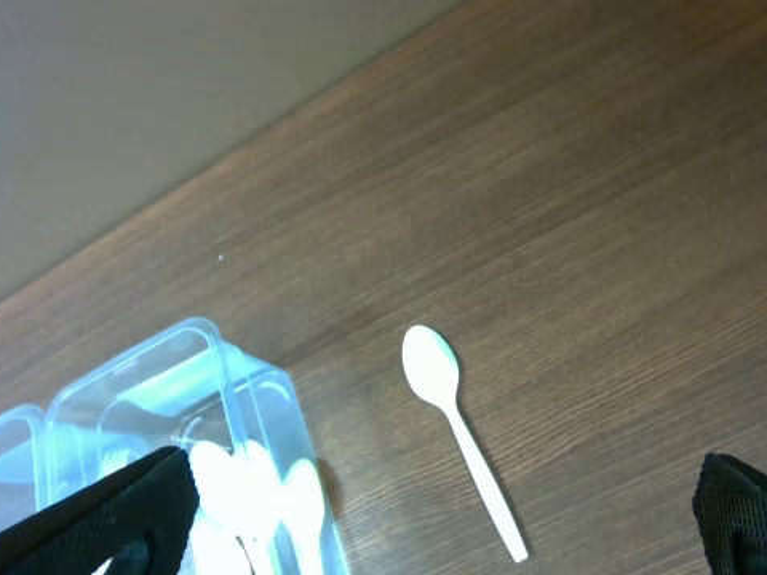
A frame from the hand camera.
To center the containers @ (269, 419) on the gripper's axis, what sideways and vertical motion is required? left 13.3 cm, down 18.1 cm
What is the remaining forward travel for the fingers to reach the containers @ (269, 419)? around 23.8 cm
